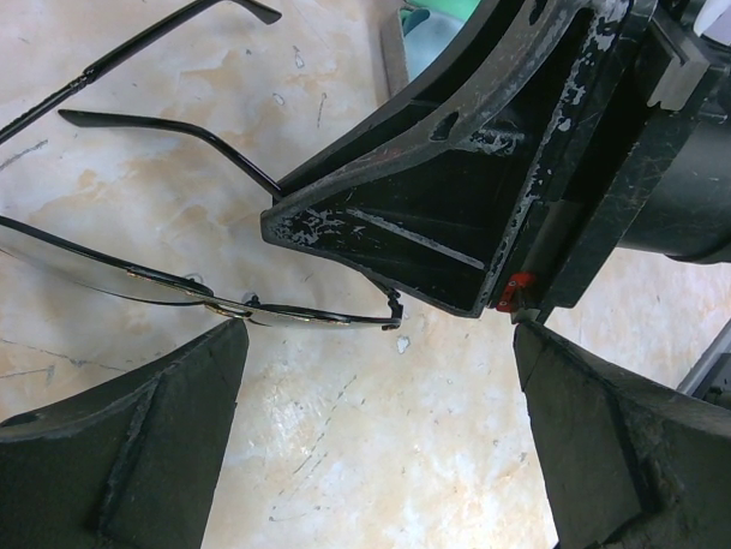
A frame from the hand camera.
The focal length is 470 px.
- What's the distance to the point at column 167, row 525 from the camera position? Use centimetres. Leave out the unit.
= 9.7
- Less than 8cm from the camera: is that where the point at column 219, row 85 is?
= No.
- Of the point at column 654, row 476 and the point at column 95, row 222, which is a longer way from the camera?
= point at column 95, row 222
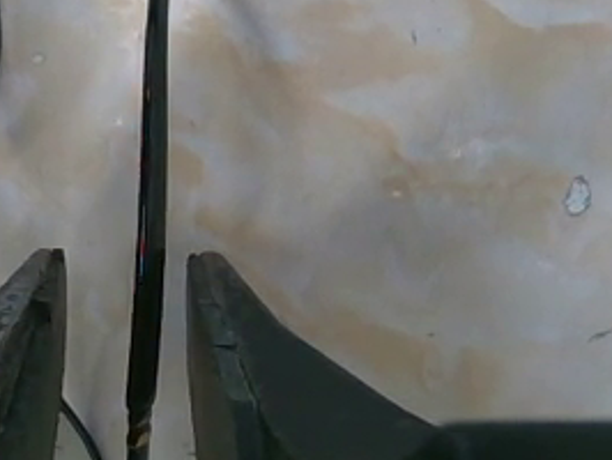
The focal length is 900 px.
- What's the distance to the point at column 560, row 10 from the camera position? Use centimetres. Leave out the unit.
= 14.8
- Less than 30cm from the camera: is that where the point at column 116, row 58 is?
= Yes.
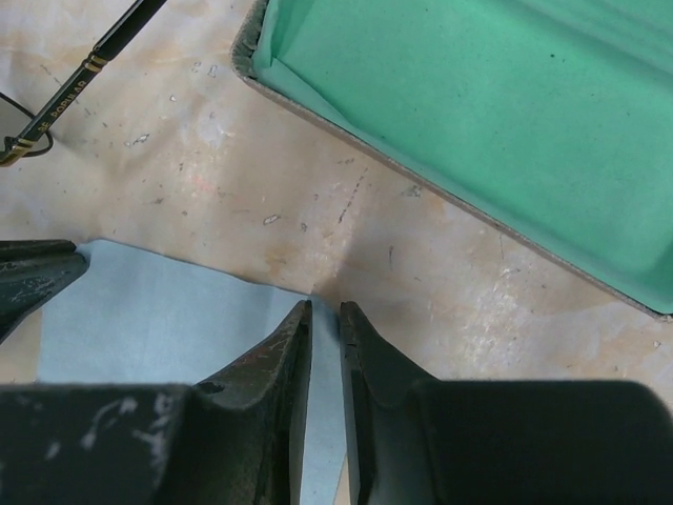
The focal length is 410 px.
- What's the distance to the point at column 292, row 129 from the camera position? Use centimetres. Leave out the unit.
= 14.8
- Less than 7cm from the camera: is that where the point at column 297, row 245 is?
= No.
